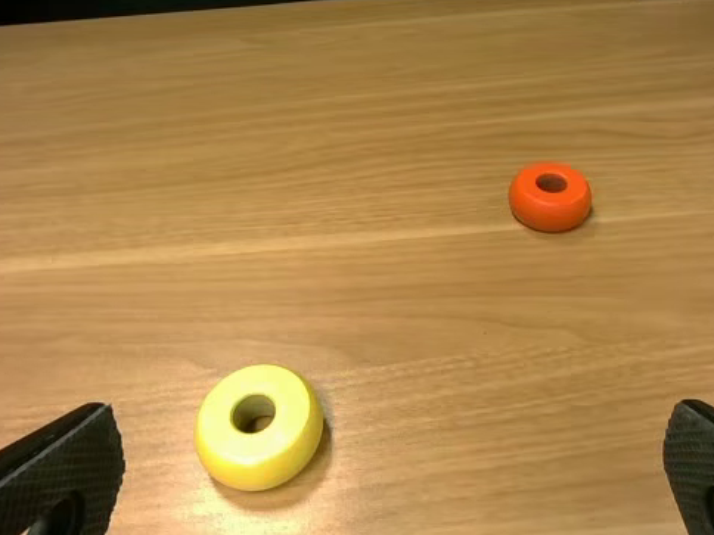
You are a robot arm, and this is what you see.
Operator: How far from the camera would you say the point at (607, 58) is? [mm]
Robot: 433
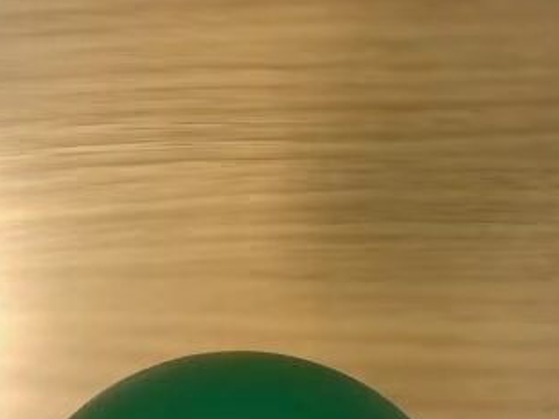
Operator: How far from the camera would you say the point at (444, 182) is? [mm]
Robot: 182
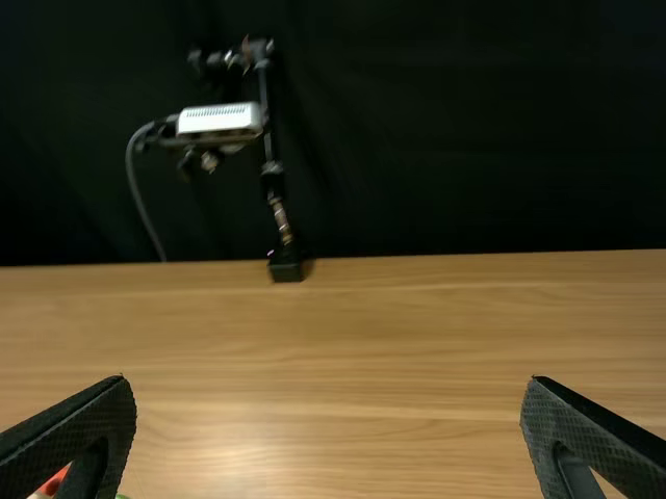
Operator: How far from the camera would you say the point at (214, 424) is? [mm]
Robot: 444
